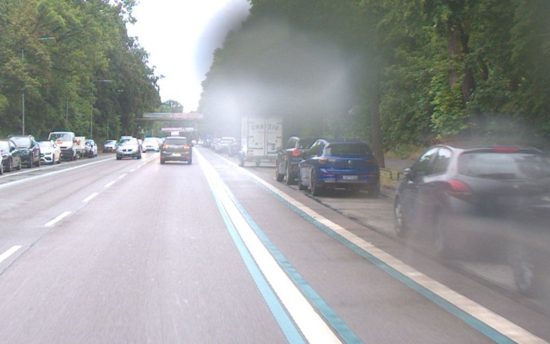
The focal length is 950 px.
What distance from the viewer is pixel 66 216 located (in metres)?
17.2

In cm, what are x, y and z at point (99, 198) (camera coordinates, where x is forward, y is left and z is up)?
(2208, 413, -59)

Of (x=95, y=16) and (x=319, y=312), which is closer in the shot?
(x=319, y=312)

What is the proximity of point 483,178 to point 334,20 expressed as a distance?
31.2 m

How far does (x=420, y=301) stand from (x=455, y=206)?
3624mm

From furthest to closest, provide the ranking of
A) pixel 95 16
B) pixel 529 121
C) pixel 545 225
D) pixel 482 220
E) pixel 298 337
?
pixel 95 16 → pixel 529 121 → pixel 482 220 → pixel 545 225 → pixel 298 337

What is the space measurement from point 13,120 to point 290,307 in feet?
219

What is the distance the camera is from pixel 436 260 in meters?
12.0

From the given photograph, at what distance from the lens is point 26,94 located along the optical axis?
203 feet

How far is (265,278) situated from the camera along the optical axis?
1015cm

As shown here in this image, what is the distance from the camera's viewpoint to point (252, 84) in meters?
79.0

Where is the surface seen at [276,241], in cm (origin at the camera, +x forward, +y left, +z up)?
(1357, -1, -94)

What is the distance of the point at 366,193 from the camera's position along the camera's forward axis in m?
25.2

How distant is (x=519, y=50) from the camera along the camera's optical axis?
31.9 meters

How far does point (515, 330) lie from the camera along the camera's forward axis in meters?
7.73

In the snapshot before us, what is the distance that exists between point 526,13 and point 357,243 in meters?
19.3

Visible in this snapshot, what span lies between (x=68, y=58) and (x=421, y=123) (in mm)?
33205

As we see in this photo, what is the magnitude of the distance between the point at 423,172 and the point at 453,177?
1954mm

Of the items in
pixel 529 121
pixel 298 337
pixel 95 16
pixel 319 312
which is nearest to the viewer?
pixel 298 337

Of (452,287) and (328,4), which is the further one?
(328,4)

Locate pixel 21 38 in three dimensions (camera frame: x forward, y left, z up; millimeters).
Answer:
(61972, 16951, 8505)

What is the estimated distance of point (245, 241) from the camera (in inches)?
544

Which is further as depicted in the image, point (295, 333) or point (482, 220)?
point (482, 220)
